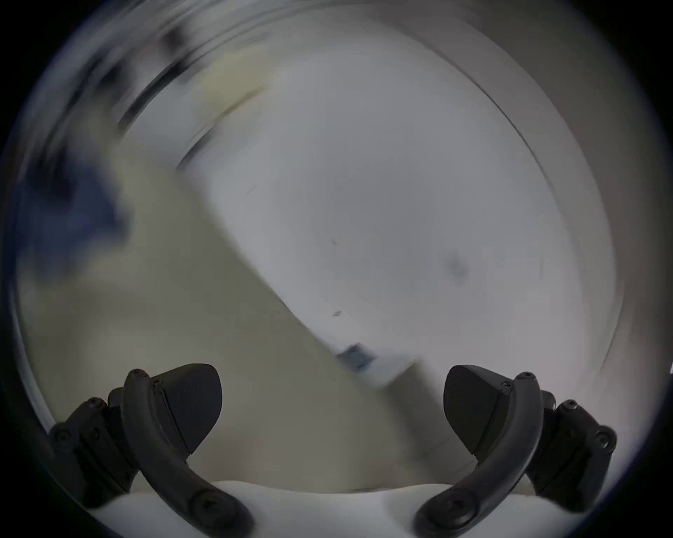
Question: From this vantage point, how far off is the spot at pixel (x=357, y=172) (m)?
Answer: 0.847

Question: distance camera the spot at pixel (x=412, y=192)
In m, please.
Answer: 0.782

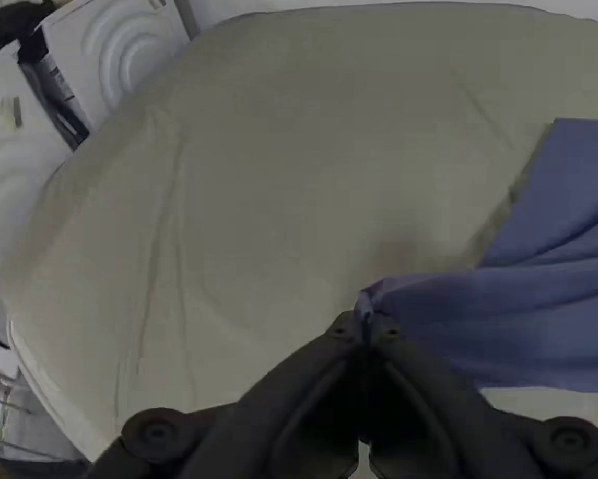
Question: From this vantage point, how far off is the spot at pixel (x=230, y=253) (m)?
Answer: 0.295

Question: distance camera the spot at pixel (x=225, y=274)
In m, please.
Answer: 0.284

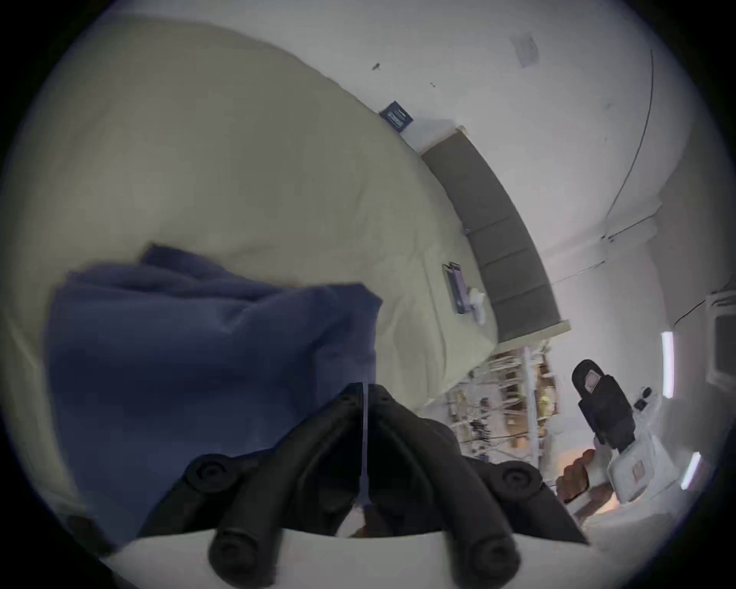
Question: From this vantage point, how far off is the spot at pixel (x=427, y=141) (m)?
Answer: 1.084

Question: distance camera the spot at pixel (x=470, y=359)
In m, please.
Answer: 0.539

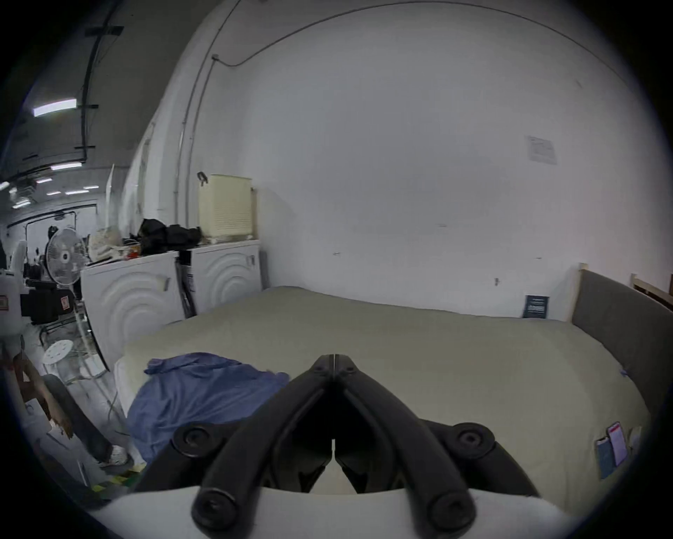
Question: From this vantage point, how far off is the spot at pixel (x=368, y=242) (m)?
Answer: 1.174

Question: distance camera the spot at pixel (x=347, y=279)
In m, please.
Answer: 1.280

